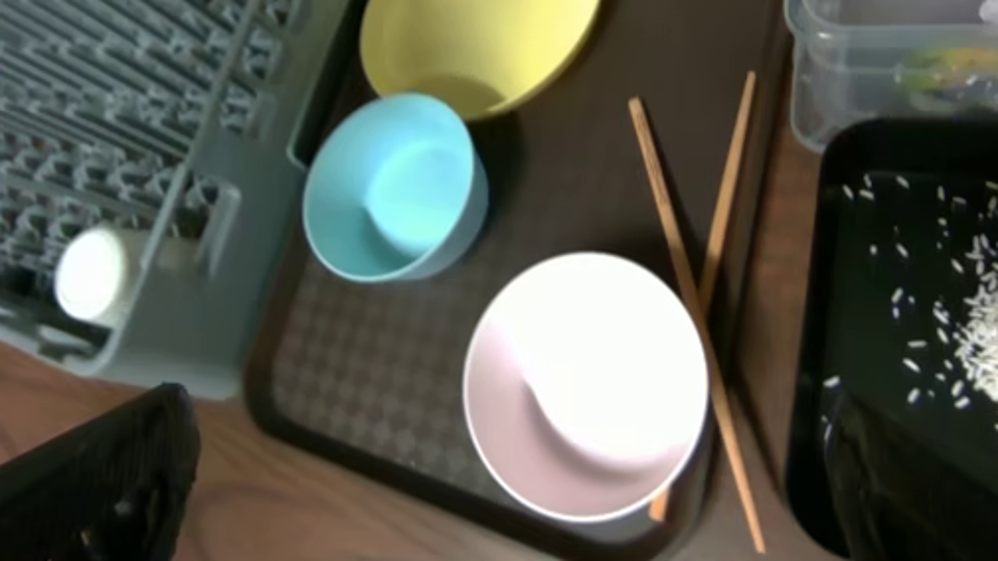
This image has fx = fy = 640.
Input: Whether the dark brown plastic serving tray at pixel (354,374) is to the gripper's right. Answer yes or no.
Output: No
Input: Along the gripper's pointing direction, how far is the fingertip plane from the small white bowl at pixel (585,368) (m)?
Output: 0.203
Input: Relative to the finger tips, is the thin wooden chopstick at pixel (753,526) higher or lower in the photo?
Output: Lower
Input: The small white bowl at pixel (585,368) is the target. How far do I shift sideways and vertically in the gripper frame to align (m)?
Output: 0.042 right, 0.146 down
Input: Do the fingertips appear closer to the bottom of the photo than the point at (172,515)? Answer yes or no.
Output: No
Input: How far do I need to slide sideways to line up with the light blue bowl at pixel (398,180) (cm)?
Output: 7.4 left
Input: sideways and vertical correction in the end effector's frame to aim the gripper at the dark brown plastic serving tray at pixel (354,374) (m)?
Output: 0.096 left, 0.190 down
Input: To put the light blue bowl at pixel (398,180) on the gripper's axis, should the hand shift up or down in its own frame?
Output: down
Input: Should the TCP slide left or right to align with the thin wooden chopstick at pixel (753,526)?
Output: right
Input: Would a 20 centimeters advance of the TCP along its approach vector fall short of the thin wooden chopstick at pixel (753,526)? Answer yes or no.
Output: No
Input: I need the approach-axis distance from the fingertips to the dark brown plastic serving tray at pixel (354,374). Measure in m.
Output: 0.252
